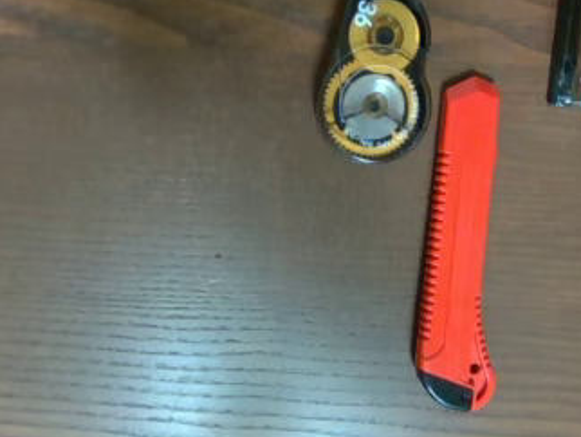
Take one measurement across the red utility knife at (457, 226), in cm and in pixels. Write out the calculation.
Real size ≈ 14.6 cm
Edges: (455, 409), (459, 82)
Size in the image = sqrt((459 - 455)^2 + (409 - 82)^2) = 327 px
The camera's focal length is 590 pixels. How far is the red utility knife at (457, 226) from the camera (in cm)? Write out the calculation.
Distance from the camera = focal length * real size / size in the image = 590 * 14.6 / 327 = 26.3 cm
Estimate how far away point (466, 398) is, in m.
0.27
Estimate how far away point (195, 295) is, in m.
0.26
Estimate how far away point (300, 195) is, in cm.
25.8
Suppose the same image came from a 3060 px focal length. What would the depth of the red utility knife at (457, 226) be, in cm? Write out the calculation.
Distance from the camera = focal length * real size / size in the image = 3060 * 14.6 / 327 = 136.6 cm
